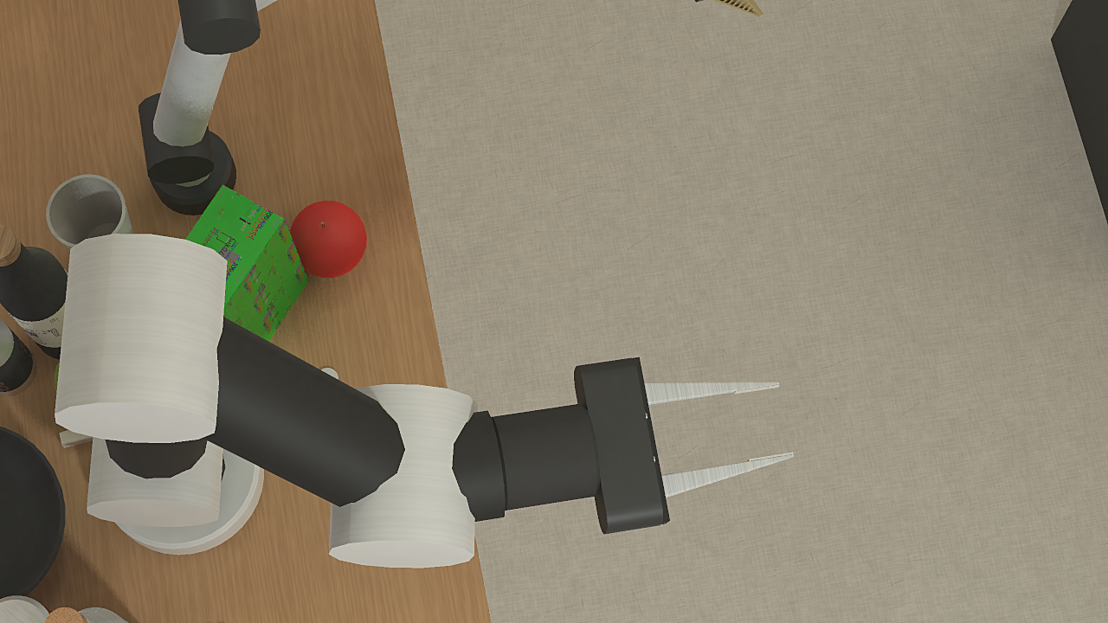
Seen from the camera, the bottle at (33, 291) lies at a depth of 1.58 meters.
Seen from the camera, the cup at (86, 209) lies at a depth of 1.74 meters.
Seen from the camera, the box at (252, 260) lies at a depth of 1.59 meters.
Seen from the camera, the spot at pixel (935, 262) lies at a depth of 2.74 meters.
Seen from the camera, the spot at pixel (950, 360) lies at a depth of 2.69 meters.
